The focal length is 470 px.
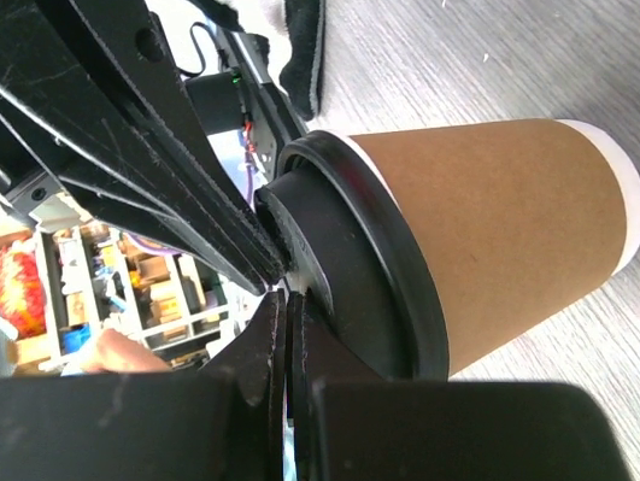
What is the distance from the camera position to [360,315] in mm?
108

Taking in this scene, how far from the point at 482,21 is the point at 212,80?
362 mm

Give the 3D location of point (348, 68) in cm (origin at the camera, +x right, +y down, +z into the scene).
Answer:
(1.8, -10.9, 30.2)

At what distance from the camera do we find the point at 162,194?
13.5 cm

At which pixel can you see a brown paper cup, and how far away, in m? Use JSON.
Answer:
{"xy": [494, 235], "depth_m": 0.118}

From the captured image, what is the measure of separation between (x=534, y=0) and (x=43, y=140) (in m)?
0.170

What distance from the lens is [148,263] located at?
372.3 centimetres

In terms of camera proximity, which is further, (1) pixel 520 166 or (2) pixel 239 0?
(2) pixel 239 0

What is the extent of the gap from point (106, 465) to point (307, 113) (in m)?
0.347

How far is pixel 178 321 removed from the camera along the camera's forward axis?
11.644ft

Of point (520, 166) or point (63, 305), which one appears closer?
point (520, 166)

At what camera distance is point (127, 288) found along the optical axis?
3.561 m

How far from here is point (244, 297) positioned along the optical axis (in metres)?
0.926

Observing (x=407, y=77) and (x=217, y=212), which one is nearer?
(x=217, y=212)

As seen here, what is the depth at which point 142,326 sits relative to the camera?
3533mm

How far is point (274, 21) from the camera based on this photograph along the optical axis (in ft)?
1.104

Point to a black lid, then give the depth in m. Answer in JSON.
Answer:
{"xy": [362, 271], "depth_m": 0.109}

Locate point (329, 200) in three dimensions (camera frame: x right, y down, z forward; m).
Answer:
(0.002, -0.010, 0.116)

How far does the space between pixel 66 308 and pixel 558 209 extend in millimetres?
4001
